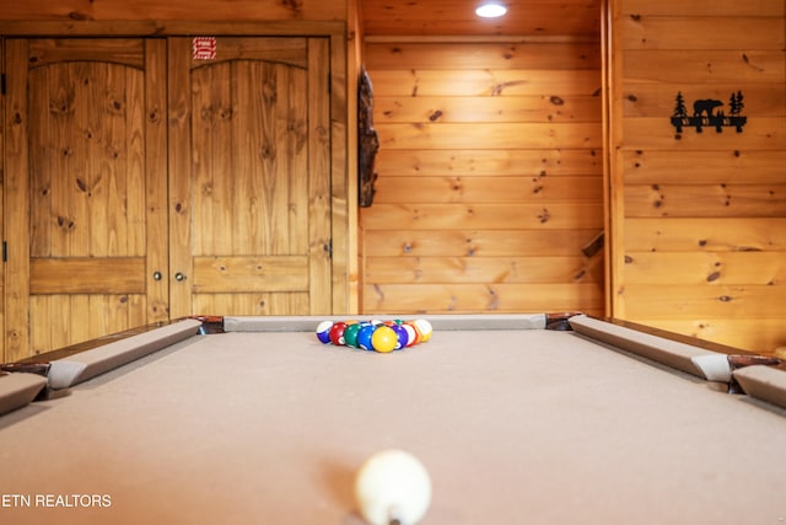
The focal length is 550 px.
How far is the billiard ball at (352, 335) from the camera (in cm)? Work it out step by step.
Opposite edges: (353, 323), (351, 347)
Actual span ≈ 6.5 cm
Apparent span = sqrt((353 - 351)^2 + (347 - 323)^2) = 24 px
Distance from the camera = focal length * actual span / apparent span = 550 * 6.5 / 24 = 149.0 cm
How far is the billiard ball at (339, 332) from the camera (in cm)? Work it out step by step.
Opposite edges: (338, 321), (338, 345)
Actual span ≈ 6.5 cm
Apparent span = 345 - 321 = 24 px
Distance from the camera = focal length * actual span / apparent span = 550 * 6.5 / 24 = 149.0 cm
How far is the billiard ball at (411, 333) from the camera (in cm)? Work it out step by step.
Opposite edges: (408, 321), (414, 345)
Actual span ≈ 6.8 cm
Apparent span = sqrt((414 - 408)^2 + (345 - 321)^2) = 25 px
Distance from the camera = focal length * actual span / apparent span = 550 * 6.8 / 25 = 149.6 cm
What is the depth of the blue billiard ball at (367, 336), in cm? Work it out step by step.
Opposite edges: (368, 322), (364, 350)
Actual span ≈ 7.3 cm
Apparent span = sqrt((368 - 364)^2 + (350 - 322)^2) = 28 px
Distance from the camera = focal length * actual span / apparent span = 550 * 7.3 / 28 = 143.4 cm
